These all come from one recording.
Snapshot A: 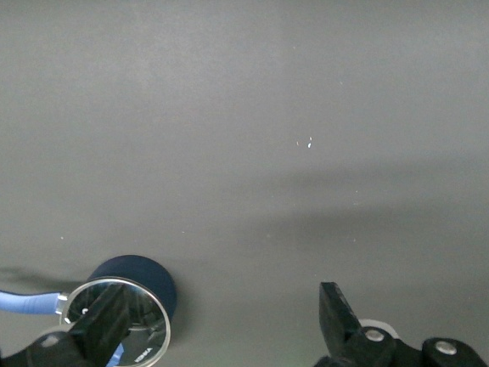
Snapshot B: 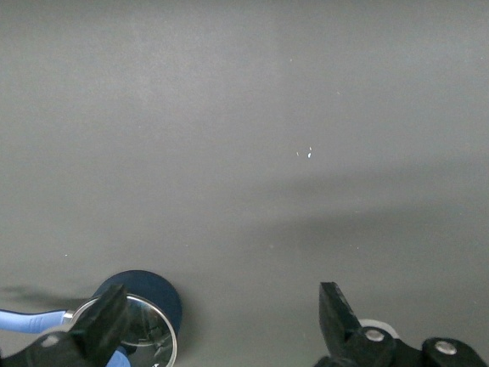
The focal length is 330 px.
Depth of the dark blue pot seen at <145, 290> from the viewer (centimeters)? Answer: ~52.9 cm.
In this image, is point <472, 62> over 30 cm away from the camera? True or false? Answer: True.
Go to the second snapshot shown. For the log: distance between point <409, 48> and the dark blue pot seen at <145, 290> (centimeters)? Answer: ~55.4 cm.
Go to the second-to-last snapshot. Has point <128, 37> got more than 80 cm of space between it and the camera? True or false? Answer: False.
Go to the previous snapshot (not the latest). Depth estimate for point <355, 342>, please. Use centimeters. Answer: ~10.4 cm.
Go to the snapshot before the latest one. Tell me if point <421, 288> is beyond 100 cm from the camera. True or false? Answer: False.
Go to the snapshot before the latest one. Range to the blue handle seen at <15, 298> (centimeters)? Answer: ~49.4 cm.
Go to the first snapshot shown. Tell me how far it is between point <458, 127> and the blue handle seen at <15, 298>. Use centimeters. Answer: ~72.9 cm.
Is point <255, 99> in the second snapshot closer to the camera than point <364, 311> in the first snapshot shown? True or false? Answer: True.
